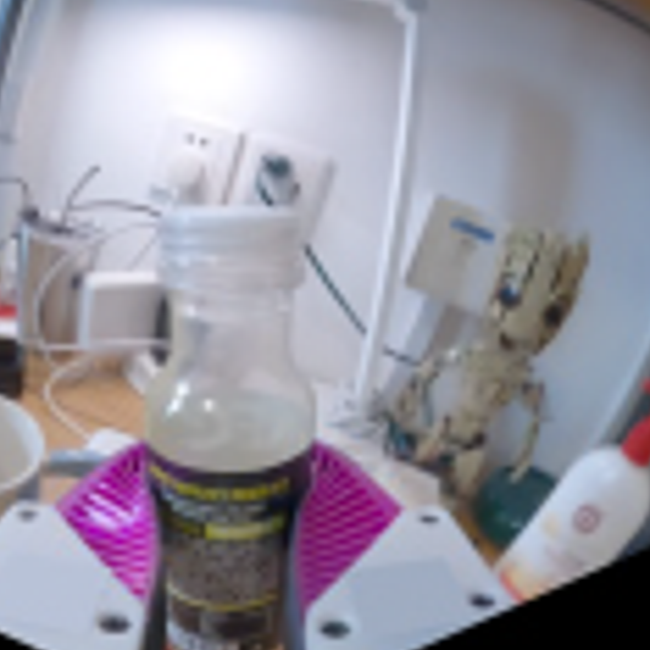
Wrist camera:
Where along the depth axis is the point at (x=130, y=19), counting from the camera? 16.8 inches
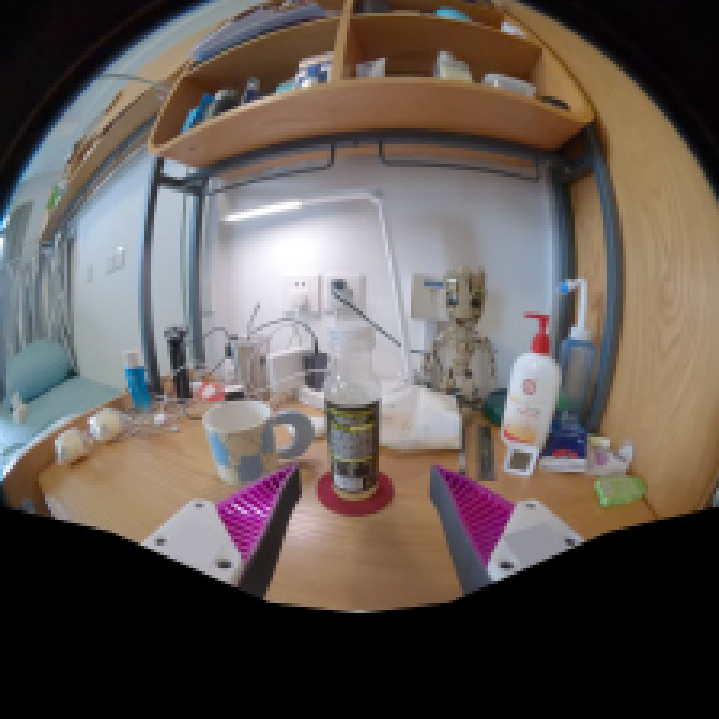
Where along the depth axis is the pump bottle seen at (x=534, y=393), counting from the camera? 12.6 inches
